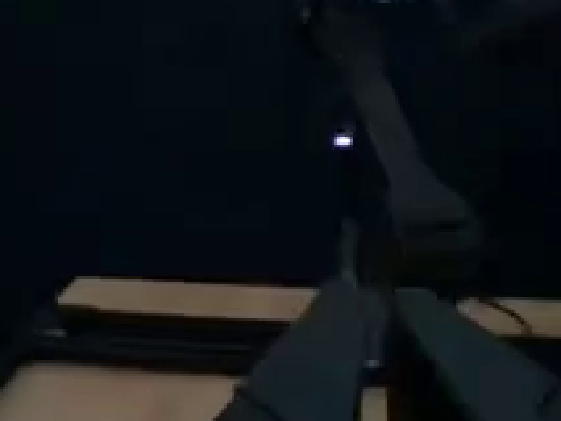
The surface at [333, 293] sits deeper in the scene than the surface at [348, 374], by 2.4 cm.
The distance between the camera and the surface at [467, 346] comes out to 8.4 cm.
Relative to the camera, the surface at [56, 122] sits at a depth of 149.0 cm.
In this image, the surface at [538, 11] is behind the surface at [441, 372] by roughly 36.7 cm.
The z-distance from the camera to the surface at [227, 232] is 146.2 cm.
